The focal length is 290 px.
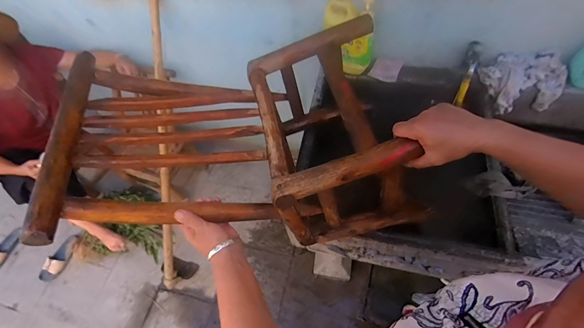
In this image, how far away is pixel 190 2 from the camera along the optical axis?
103.8 centimetres

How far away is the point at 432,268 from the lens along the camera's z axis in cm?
74.0

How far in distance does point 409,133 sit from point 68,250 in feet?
5.958

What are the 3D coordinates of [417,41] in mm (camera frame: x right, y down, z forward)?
(428, -420, 996)

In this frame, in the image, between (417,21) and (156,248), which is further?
(156,248)

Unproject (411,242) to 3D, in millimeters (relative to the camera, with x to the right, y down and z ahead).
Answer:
(272, 178, 671)

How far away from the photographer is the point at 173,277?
133.3 centimetres

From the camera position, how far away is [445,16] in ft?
3.203

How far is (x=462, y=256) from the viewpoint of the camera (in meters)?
0.651

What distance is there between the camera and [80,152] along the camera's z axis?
0.447 metres

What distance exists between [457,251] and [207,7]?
3.591 ft

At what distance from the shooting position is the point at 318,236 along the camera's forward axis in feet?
2.171

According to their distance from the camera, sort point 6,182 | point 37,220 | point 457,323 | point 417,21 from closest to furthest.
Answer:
point 457,323
point 37,220
point 417,21
point 6,182

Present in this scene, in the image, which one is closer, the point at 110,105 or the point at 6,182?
the point at 110,105

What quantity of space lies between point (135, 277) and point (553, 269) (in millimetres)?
1632

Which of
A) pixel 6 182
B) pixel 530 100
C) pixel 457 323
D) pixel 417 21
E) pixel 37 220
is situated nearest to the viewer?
pixel 457 323

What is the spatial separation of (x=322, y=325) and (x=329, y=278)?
19.0 cm

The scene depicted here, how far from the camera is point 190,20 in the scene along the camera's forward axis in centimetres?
110.1

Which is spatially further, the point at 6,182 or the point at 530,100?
the point at 6,182

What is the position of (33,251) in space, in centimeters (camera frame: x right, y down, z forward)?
(-146.6, 49.8, 157.4)

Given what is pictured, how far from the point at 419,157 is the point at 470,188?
1.222 ft

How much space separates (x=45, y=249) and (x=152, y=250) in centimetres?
65.1

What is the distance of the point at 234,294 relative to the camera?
0.414m
